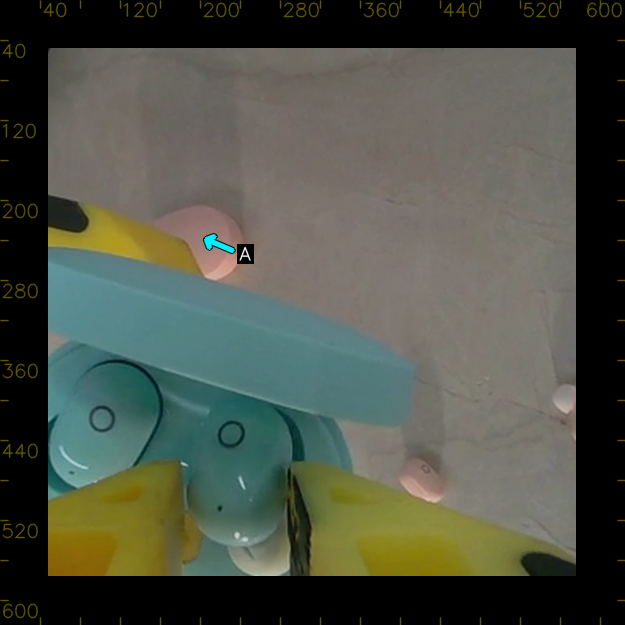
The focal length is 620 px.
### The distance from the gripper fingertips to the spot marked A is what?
0.240 metres

